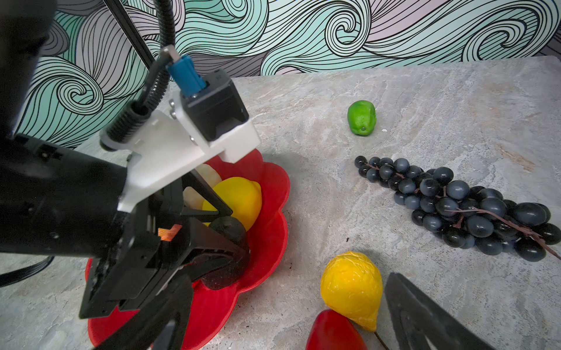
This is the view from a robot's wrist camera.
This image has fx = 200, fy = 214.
Q1. To close up the packing gap between the gripper and the yellow lemon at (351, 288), which direction should the yellow lemon be pushed, as seen from the camera, left or right?
A1. Left.

Q2. Would shifting the gripper slightly rightward, as seen by the camera, bring it nearer to the green lime?
A2. Yes.

